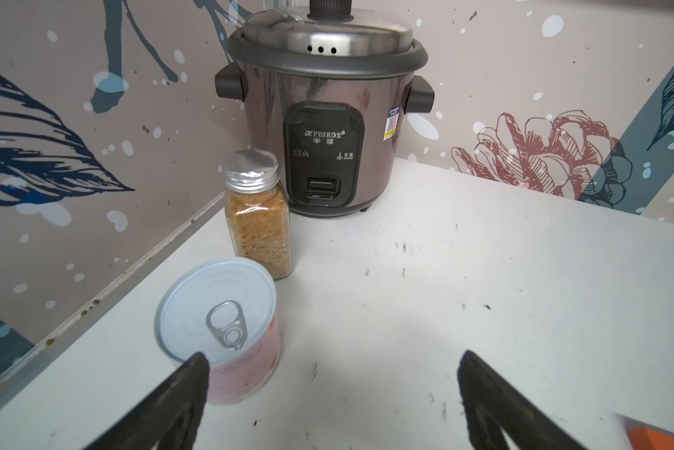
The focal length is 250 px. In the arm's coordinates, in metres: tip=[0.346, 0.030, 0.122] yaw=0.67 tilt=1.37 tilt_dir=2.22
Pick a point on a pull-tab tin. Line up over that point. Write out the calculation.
Pull-tab tin: pixel (218, 323)
Spot straight below the gripper: (317, 445)
Offset right in the image ≈ -0.066 m
Offset up in the image ≈ 0.042 m
Image right, in the arm's axes = (cos(yaw), sin(yaw)) = (cos(0.67), sin(0.67)) = (0.784, 0.621)
Image up, in the arm's axes = (-sin(yaw), cos(yaw)) = (-0.621, 0.784)
Move = offset right × image right + offset up × image up = -0.066 × (0.784, 0.621) + 0.042 × (-0.621, 0.784) = (-0.078, -0.008) m
New position = tip + move = (0.346, 0.030) + (-0.078, -0.008) = (0.268, 0.022) m
Distance to move = √((-0.078)² + (-0.008)²) = 0.078 m
Lined up before moving (within 0.02 m)? 0.078 ≥ 0.02, so no
